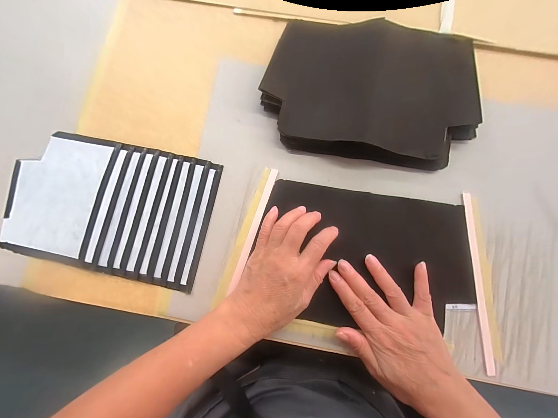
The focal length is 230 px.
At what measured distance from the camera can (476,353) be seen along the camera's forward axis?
281mm

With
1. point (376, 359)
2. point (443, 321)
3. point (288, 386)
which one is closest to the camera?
point (376, 359)

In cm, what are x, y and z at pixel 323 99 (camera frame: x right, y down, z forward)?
(6.0, -14.6, 31.2)

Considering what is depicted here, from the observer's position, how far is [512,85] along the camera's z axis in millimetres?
339

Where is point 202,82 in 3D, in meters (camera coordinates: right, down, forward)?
(-0.113, -0.186, 0.345)

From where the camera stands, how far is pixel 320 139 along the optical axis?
30.6 cm

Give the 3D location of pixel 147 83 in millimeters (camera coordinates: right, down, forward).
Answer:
(-193, -184, 344)

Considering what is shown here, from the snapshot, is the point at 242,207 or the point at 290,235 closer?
the point at 290,235

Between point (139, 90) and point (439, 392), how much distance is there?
1.712 feet

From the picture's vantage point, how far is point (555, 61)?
1.109 feet

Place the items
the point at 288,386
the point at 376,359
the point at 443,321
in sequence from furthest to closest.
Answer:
the point at 288,386
the point at 443,321
the point at 376,359

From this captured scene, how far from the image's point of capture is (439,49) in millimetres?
304

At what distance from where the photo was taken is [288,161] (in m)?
0.325

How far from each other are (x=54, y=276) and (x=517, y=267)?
23.38 inches

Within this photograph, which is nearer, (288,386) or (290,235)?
(290,235)

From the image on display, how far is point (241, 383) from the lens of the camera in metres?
0.324

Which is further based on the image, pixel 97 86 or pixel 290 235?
pixel 97 86

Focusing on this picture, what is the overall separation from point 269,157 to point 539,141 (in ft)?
1.224

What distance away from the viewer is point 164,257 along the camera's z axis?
1.000ft

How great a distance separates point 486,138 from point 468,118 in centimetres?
5.5

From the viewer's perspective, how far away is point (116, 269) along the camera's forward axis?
11.81 inches

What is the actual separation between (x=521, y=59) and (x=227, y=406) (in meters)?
0.641

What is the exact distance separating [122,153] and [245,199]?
18.3 cm
